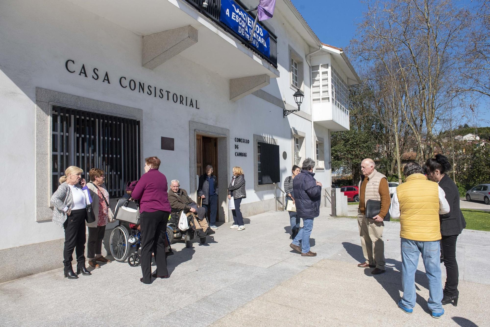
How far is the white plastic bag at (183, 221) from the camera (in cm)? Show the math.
Opposite edges: (181, 211), (185, 230)
Real size ~ 36.4 cm
Size in pixels = sqrt((185 - 181)**2 + (230 - 211)**2) = 19 px
Focal length ~ 340 px
Distance = focal length * real size / size in pixels = 340 * 36.4 / 19 = 651.4 cm
